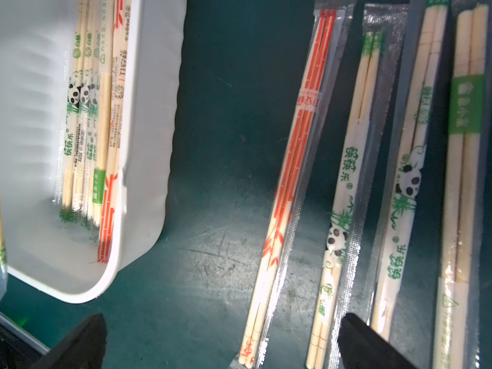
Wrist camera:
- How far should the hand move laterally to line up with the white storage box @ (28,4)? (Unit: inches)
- 6 inches left
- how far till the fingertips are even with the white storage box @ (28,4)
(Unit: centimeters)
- 19 centimeters
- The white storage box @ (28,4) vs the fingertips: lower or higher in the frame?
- higher
